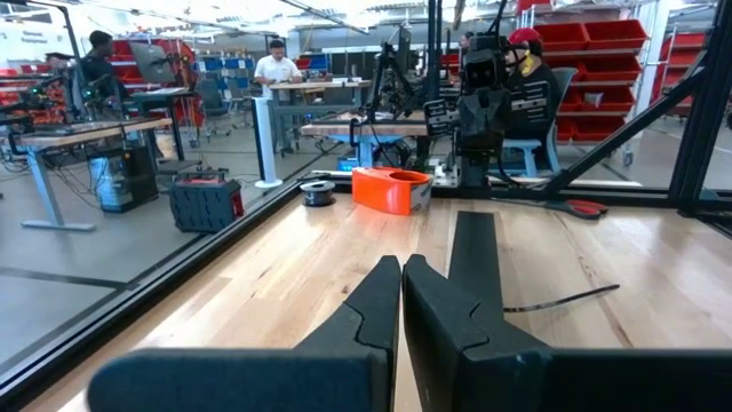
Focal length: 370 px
the surface at column 41, row 156 compared to the surface at column 22, row 53, nearer ... the surface at column 41, row 156
the surface at column 30, row 327 camera distance ... 1.96 metres
the surface at column 172, row 380 depth ... 0.04 metres
camera distance the surface at column 133, row 198 minus the surface at column 195, row 212 ... 0.56 metres
camera depth of the surface at column 586, row 17 ... 3.42 metres
the surface at column 41, row 156–the surface at column 172, row 380 distance ... 4.13 metres
distance between the surface at column 22, row 53 and the surface at column 133, row 198 ... 2.01 metres
